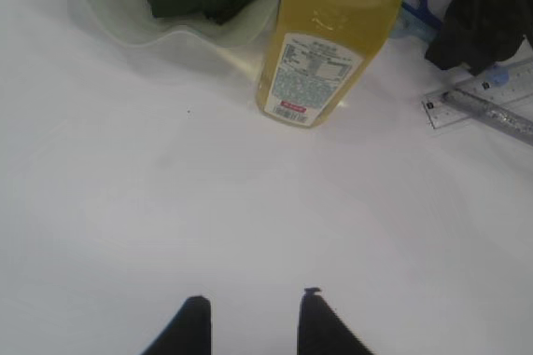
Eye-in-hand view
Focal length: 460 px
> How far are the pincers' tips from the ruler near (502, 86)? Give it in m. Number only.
0.354
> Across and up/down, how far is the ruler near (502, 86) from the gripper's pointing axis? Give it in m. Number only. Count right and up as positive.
[+0.204, +0.031]
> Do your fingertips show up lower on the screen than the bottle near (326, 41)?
yes
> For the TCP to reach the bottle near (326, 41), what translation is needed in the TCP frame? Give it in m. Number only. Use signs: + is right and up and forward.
[+0.037, +0.068, +0.146]
